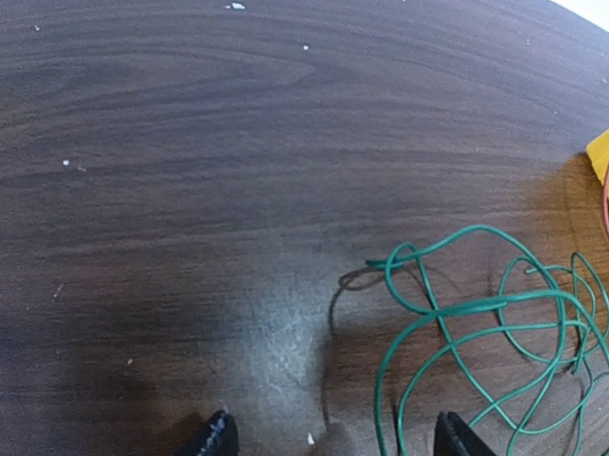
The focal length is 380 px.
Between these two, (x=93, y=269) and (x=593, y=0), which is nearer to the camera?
(x=93, y=269)

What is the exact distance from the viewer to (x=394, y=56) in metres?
0.225

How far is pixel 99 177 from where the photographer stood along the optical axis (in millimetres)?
148

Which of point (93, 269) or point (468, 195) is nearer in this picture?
point (93, 269)

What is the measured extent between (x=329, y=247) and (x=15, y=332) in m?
0.134

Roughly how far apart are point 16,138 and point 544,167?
31.0cm

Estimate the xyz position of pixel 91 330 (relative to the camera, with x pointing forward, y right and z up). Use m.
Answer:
(0.124, -0.080, -0.037)

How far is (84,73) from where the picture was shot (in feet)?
0.548

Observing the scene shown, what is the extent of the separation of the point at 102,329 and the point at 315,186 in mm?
108

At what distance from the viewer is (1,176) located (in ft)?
0.446

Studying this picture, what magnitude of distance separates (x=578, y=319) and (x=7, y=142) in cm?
31.8

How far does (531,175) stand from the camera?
0.213m

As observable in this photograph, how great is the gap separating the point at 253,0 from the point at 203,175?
13.8 centimetres

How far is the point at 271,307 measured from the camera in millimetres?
144

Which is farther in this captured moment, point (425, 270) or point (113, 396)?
point (425, 270)

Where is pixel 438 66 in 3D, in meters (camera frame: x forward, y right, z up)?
(0.233, 0.090, 0.111)

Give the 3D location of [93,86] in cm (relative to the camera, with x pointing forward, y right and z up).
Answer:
(16.5, -10.8, 7.1)

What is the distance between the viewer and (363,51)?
219 millimetres

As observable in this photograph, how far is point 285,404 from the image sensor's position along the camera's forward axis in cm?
13.0

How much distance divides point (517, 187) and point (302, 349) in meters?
0.161

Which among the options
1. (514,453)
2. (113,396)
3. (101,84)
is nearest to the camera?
(113,396)

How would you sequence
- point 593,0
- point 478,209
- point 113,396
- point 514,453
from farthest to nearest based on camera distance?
point 593,0, point 478,209, point 514,453, point 113,396

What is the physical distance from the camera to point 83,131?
15.4cm
